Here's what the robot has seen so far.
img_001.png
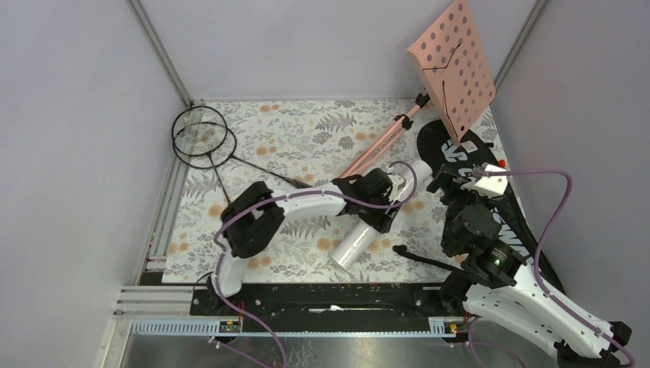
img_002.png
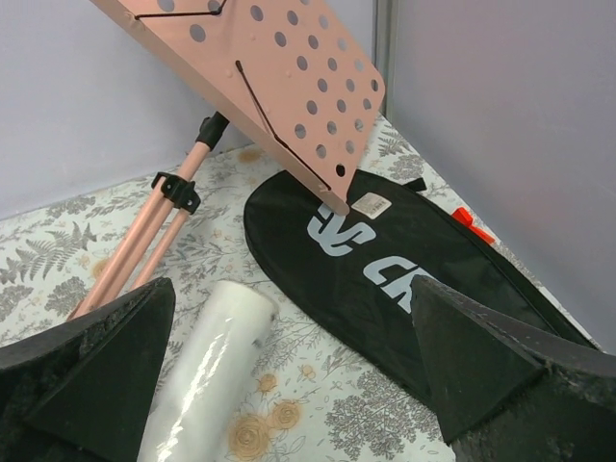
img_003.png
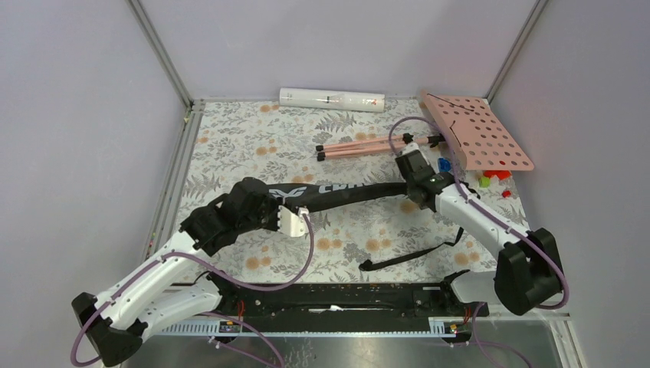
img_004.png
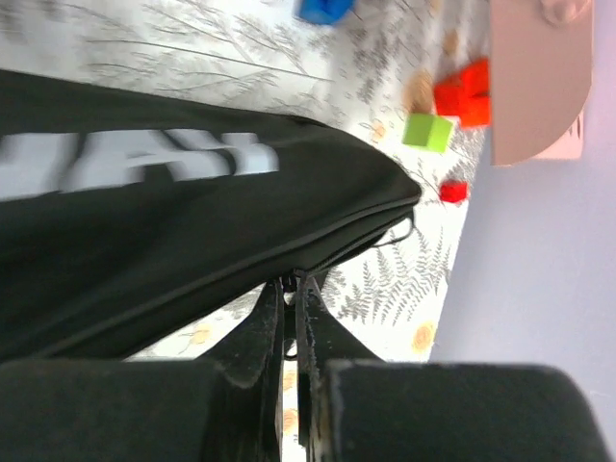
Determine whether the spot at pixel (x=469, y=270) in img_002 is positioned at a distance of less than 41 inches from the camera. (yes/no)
Yes
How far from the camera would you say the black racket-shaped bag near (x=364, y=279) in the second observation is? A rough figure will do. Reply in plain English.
From the look of it, the black racket-shaped bag near (x=364, y=279) in the second observation is 19 inches from the camera.
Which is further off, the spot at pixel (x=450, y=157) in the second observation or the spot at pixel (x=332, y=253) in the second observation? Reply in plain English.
Of the spot at pixel (x=450, y=157) in the second observation and the spot at pixel (x=332, y=253) in the second observation, the one sitting further away is the spot at pixel (x=450, y=157) in the second observation.
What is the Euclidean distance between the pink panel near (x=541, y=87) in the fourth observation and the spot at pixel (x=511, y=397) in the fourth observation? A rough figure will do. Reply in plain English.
Measured point to point, the pink panel near (x=541, y=87) in the fourth observation and the spot at pixel (x=511, y=397) in the fourth observation are 7 inches apart.
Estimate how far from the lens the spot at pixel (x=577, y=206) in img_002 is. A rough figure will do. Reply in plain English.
Seen from the camera, the spot at pixel (x=577, y=206) in img_002 lies at a depth of 18 inches.
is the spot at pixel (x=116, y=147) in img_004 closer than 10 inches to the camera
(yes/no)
Yes
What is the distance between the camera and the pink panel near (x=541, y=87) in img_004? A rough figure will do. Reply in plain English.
The range from the camera to the pink panel near (x=541, y=87) in img_004 is 7 inches.
